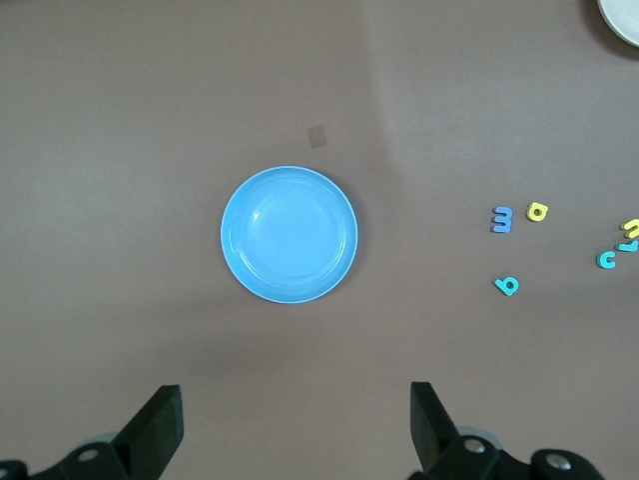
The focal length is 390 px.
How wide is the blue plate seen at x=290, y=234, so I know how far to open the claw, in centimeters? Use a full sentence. The span of the blue plate seen at x=290, y=234 from edge to edge is 19.9 centimeters.
